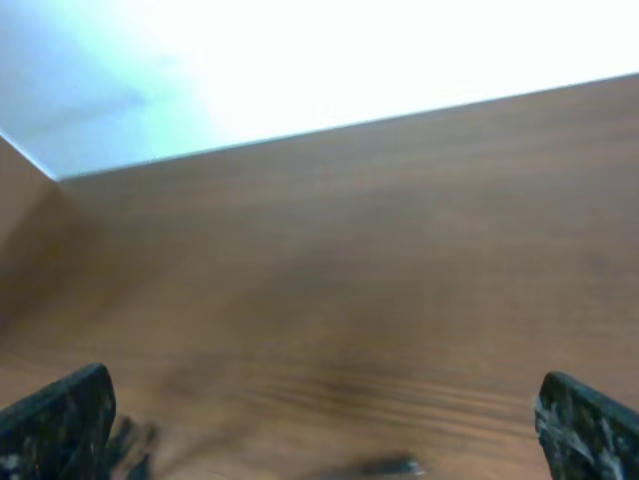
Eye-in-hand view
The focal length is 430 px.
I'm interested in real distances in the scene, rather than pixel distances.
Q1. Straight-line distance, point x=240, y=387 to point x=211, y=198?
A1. 34.1 centimeters

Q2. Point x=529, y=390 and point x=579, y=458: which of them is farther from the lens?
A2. Point x=529, y=390

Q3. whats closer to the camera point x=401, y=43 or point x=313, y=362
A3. Point x=313, y=362

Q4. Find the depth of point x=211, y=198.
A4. 68.4 centimeters

